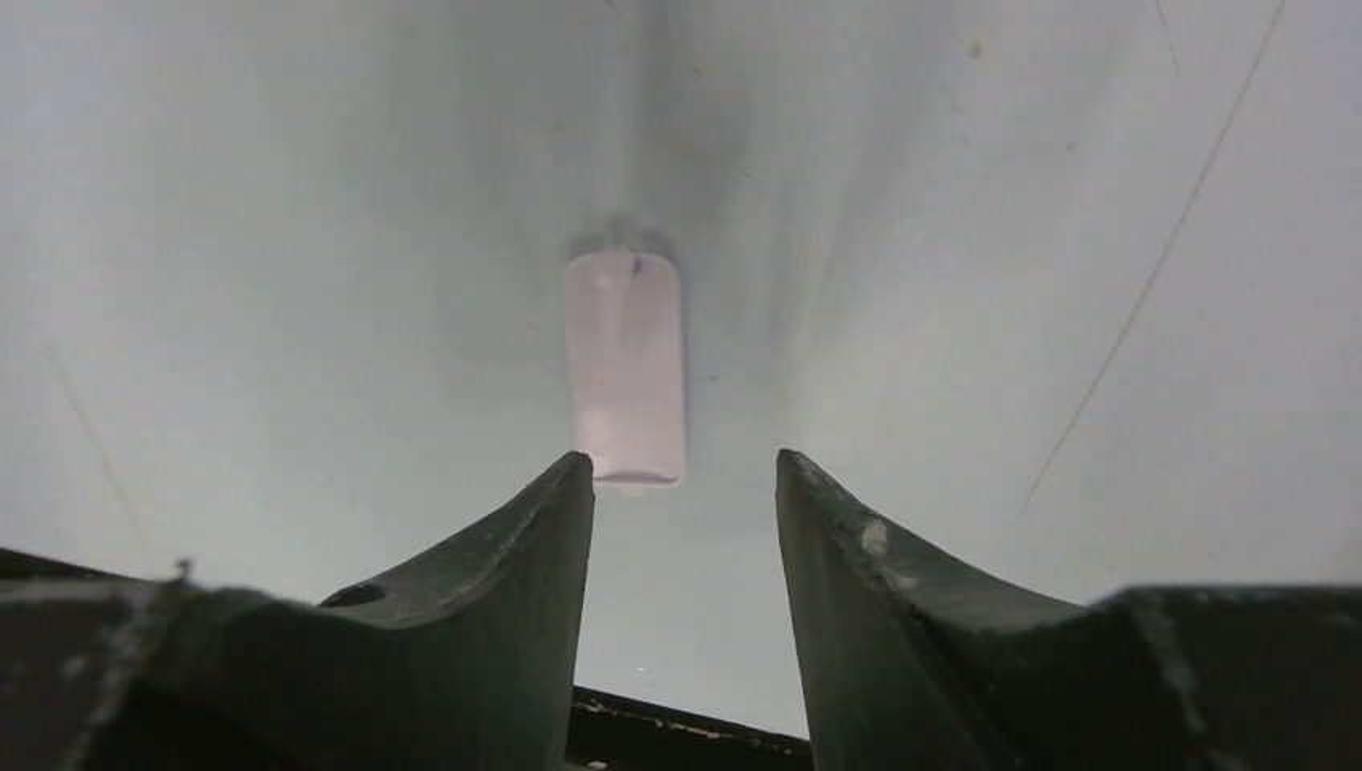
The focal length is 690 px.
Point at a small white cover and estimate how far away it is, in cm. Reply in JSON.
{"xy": [622, 285], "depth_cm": 16.5}
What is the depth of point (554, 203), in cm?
15.9
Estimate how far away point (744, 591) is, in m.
0.196
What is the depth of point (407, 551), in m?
0.201
